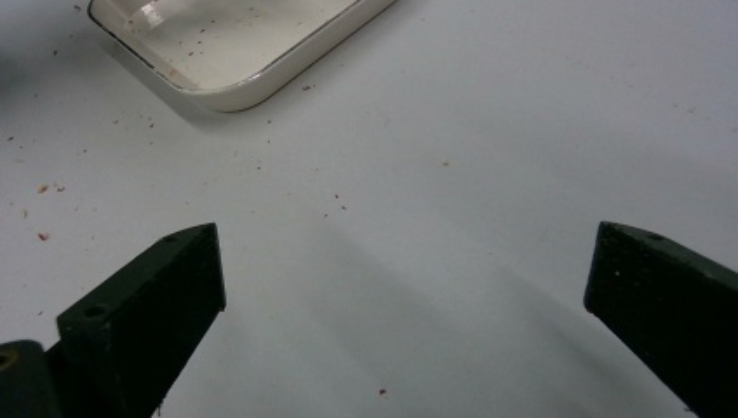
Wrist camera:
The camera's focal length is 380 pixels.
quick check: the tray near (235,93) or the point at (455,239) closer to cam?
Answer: The point at (455,239)
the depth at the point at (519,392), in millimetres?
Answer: 105 millimetres
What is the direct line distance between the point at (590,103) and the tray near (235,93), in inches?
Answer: 5.9 inches
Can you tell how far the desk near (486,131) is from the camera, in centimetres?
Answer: 15.4 centimetres
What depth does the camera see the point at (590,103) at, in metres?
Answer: 0.154 metres
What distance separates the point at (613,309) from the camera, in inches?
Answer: 3.2 inches
